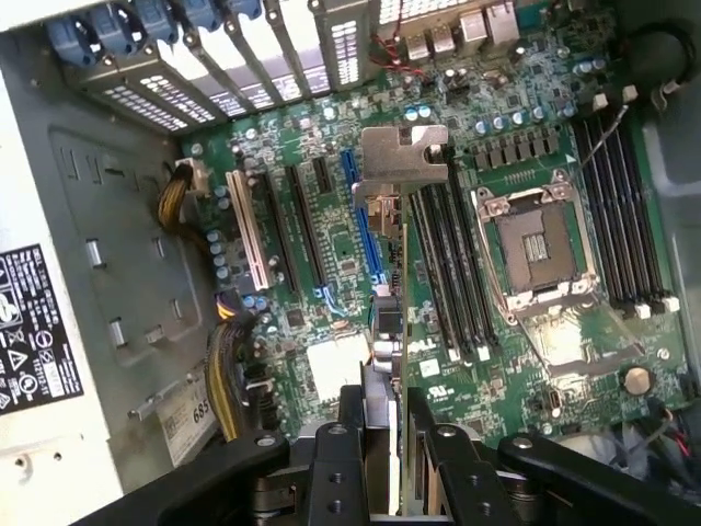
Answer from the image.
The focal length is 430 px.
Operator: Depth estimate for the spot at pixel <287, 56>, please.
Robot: 24 cm
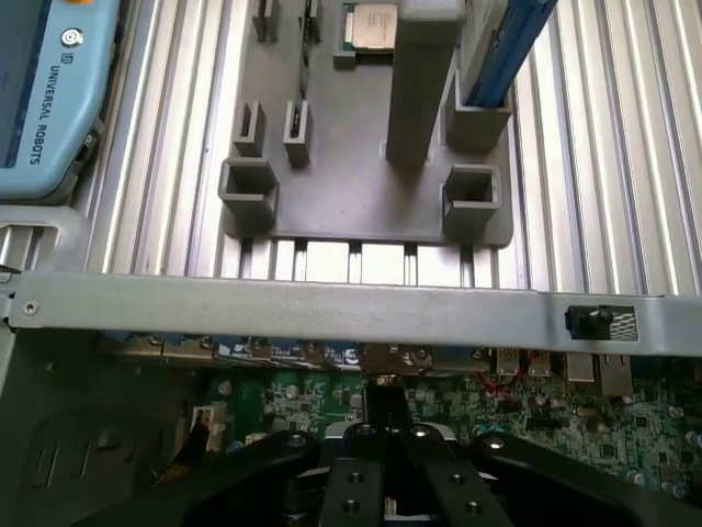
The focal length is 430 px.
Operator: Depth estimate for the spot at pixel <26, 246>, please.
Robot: 31 cm
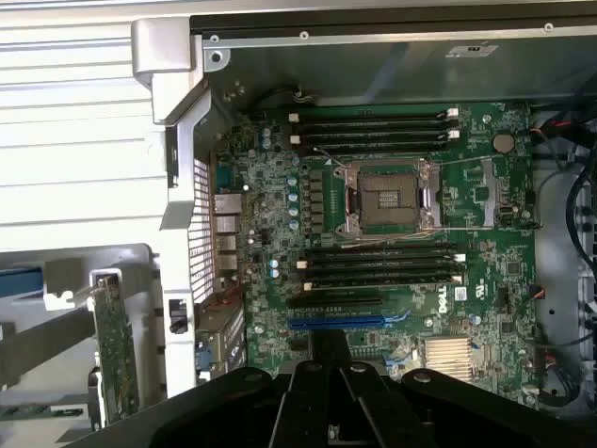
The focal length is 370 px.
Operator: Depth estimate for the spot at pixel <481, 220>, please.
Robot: 35 cm
